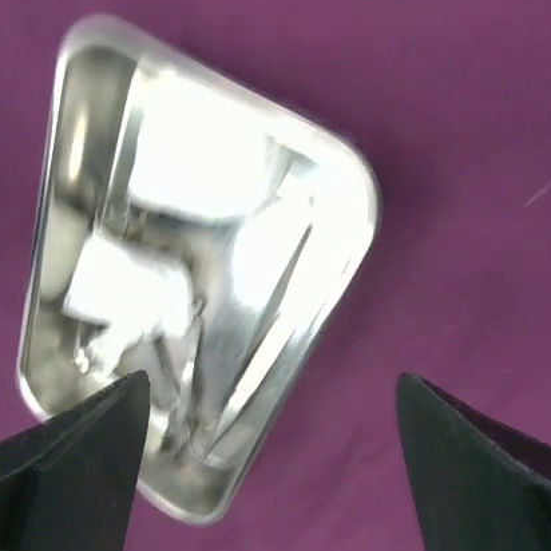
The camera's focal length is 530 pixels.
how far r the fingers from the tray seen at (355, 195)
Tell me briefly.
Distance from the fingertips to the tray: 122 mm.

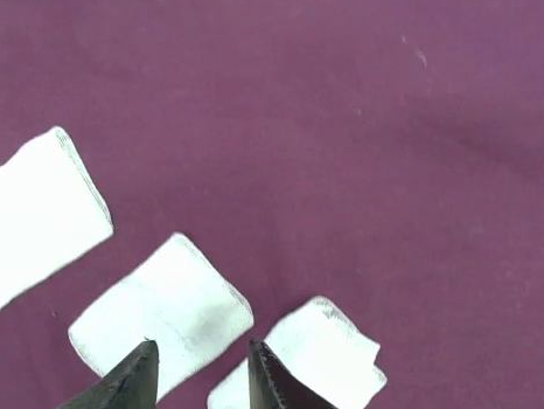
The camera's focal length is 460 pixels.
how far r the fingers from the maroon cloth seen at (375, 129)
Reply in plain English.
Distance from the fingertips to the maroon cloth seen at (375, 129): 102 mm.

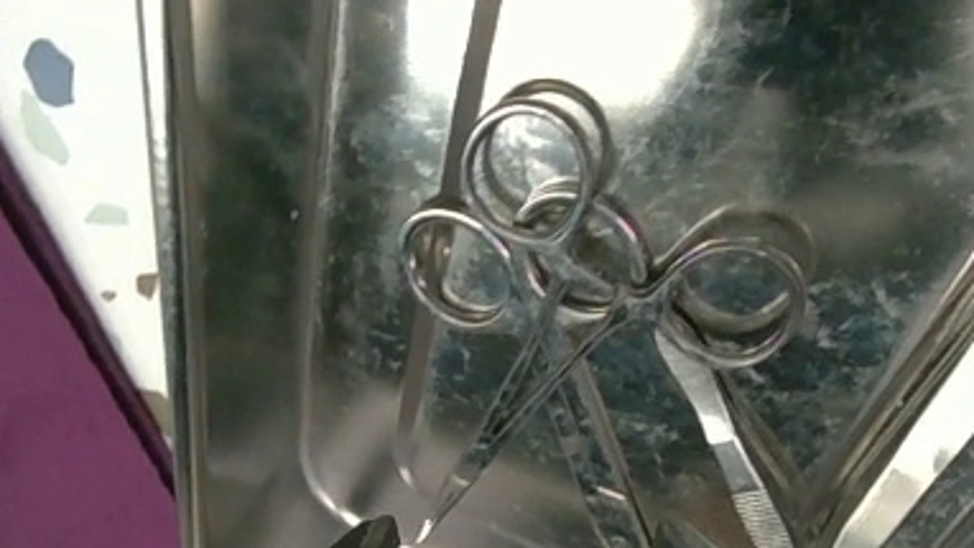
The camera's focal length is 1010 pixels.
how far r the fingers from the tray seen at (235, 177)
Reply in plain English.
Distance from the fingertips to the tray seen at (235, 177): 83 mm.

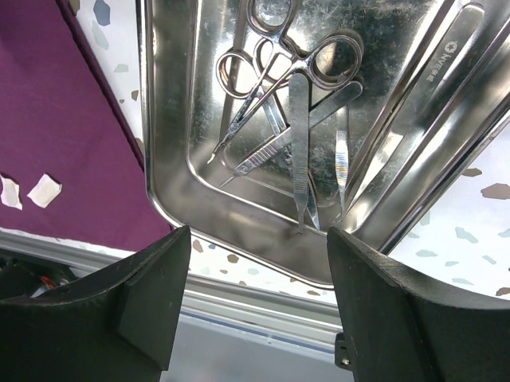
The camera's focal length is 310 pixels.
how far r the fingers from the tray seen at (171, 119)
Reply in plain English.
Distance from the fingertips to the tray seen at (171, 119): 107 mm.

